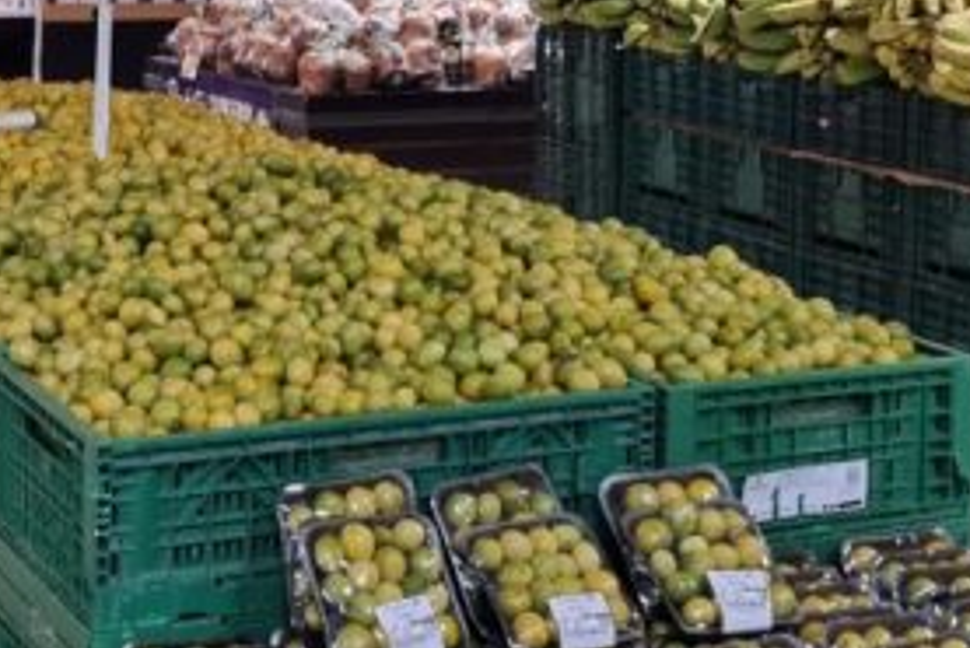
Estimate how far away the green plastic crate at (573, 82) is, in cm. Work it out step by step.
Edge pixels: (577, 27), (577, 138)
Real span ≈ 35.3 cm
Span in the image = 138 − 27 = 111 px
Focal length ≈ 2090 px
Distance from the camera = focal length × real span ÷ span in the image = 2090 × 35.3 ÷ 111 = 664.7 cm
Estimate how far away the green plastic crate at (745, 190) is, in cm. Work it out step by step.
Edge pixels: (702, 180), (799, 180)
Real span ≈ 26.0 cm
Span in the image = 799 − 702 = 97 px
Distance from the camera = focal length × real span ÷ span in the image = 2090 × 26.0 ÷ 97 = 560.2 cm
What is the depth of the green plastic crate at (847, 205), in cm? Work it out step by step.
Edge pixels: (799, 209), (908, 209)
Real span ≈ 26.8 cm
Span in the image = 908 − 799 = 109 px
Distance from the camera = focal length × real span ÷ span in the image = 2090 × 26.8 ÷ 109 = 513.9 cm
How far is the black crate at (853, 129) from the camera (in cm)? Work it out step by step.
Edge pixels: (796, 124), (907, 124)
Real span ≈ 27.5 cm
Span in the image = 907 − 796 = 111 px
Distance from the camera = focal length × real span ÷ span in the image = 2090 × 27.5 ÷ 111 = 517.8 cm
